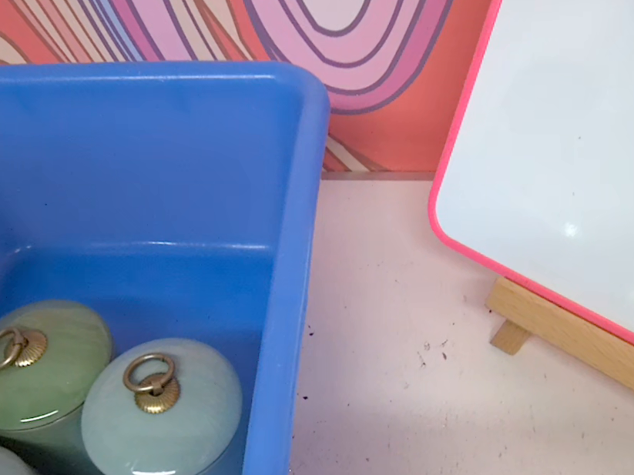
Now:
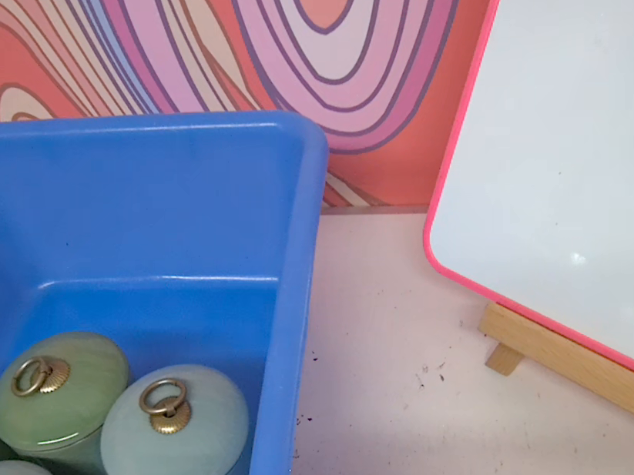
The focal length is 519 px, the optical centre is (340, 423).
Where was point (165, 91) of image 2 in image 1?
[151, 38]
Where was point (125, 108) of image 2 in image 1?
[106, 56]
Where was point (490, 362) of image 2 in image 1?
[495, 341]
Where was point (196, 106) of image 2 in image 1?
[185, 55]
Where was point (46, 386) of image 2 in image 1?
[22, 359]
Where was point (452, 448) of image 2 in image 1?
[454, 430]
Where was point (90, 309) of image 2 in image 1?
[71, 276]
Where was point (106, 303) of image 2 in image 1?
[88, 270]
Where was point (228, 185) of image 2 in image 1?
[219, 143]
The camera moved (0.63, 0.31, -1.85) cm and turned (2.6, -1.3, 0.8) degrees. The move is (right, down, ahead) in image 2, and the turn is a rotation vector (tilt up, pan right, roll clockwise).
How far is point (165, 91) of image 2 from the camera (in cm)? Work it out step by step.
Same point in image 1: (151, 38)
Lens distortion: small, but non-square pixels can throw off triangulation
Depth ≈ 46.8 cm
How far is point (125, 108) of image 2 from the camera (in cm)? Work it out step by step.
Same point in image 1: (106, 56)
Lens distortion: small, but non-square pixels can throw off triangulation
Depth ≈ 48.0 cm
